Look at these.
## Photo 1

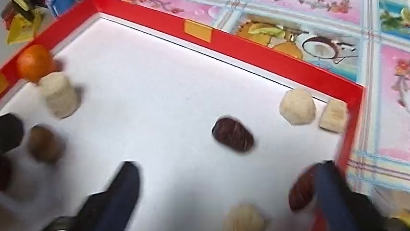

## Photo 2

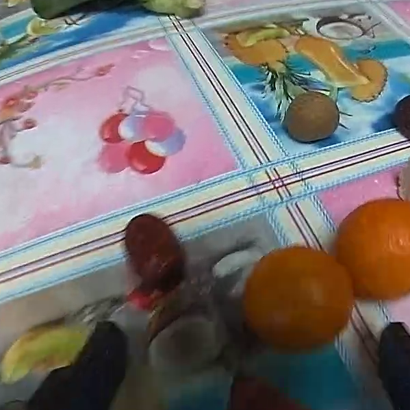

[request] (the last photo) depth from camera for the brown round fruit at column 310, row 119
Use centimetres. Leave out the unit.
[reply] 16.5
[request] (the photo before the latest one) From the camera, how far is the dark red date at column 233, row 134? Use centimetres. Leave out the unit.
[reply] 17.1
